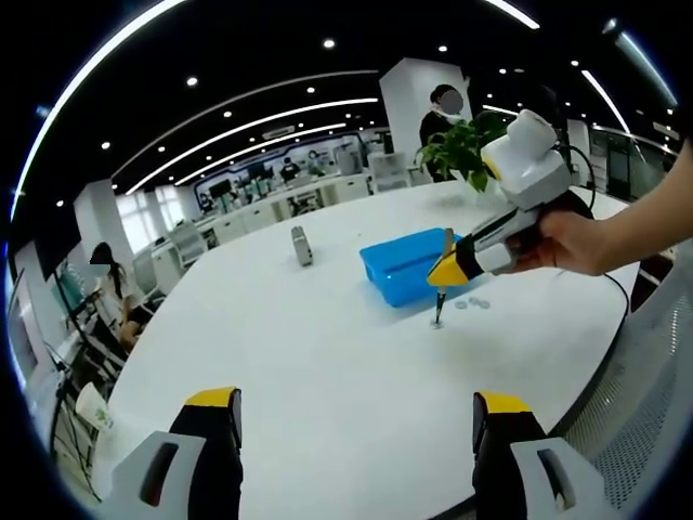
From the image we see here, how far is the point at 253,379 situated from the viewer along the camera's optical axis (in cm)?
24.8

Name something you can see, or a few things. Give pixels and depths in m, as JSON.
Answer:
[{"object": "blue container", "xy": [408, 267], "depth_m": 0.404}]

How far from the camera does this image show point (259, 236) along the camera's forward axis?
2.953ft

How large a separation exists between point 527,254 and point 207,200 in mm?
6540

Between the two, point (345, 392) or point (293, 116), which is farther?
point (293, 116)

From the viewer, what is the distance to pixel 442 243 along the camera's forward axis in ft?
1.379

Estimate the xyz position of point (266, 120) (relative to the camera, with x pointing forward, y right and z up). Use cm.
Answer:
(366.5, -196.3, 341.3)

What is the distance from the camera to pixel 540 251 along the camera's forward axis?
0.178 metres

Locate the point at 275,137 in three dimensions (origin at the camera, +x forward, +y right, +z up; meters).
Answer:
(4.466, -2.037, 3.514)

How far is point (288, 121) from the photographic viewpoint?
4.211 m

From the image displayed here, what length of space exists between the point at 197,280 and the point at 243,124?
4623mm

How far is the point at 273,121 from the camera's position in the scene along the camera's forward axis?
403.7cm

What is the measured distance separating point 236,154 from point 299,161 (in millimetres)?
1725

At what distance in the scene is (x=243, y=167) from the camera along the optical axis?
15.310 ft

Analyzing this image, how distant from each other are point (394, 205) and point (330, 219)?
25.4cm

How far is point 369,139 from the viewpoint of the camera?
477.8 centimetres

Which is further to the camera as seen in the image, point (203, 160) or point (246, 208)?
point (203, 160)

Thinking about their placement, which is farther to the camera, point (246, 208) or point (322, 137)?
point (322, 137)
